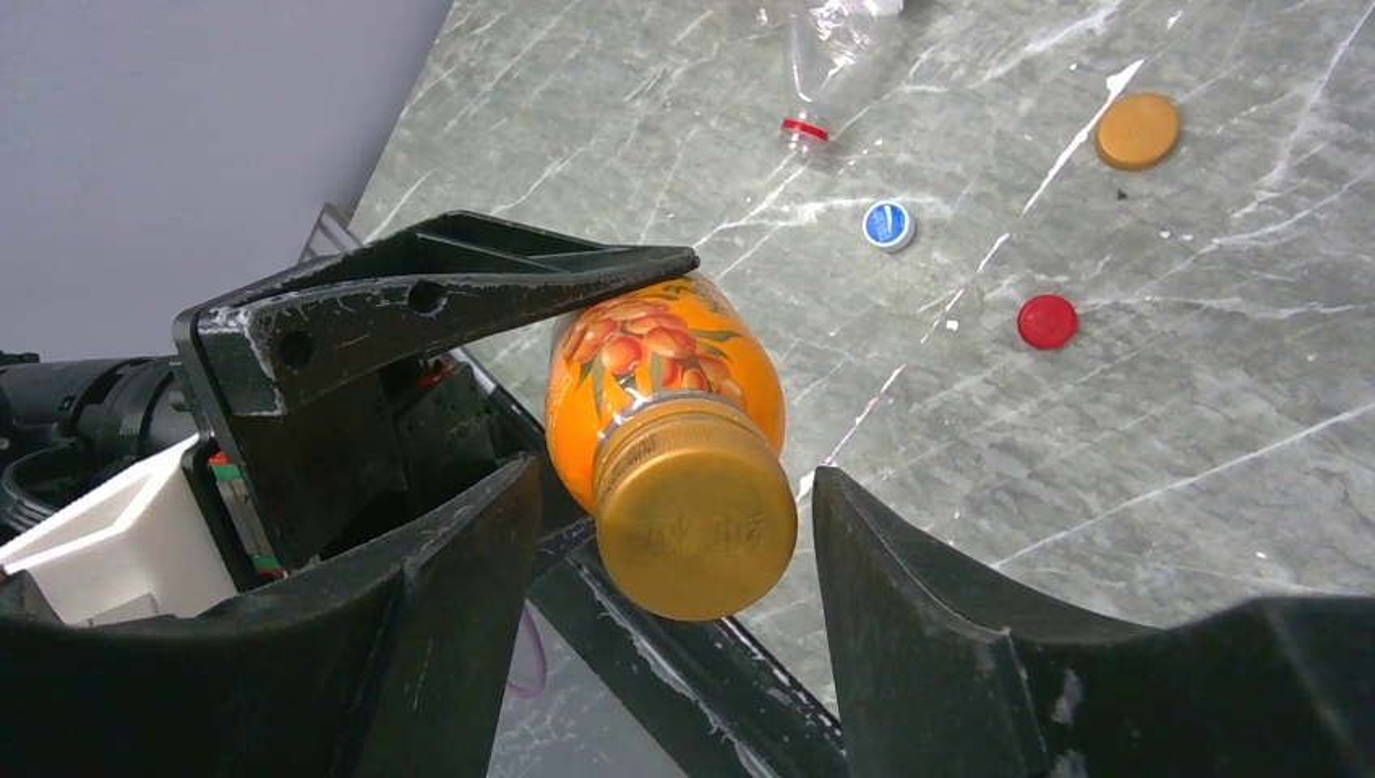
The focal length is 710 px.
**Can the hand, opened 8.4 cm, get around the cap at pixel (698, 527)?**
Yes.

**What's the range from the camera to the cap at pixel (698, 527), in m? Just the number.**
0.14

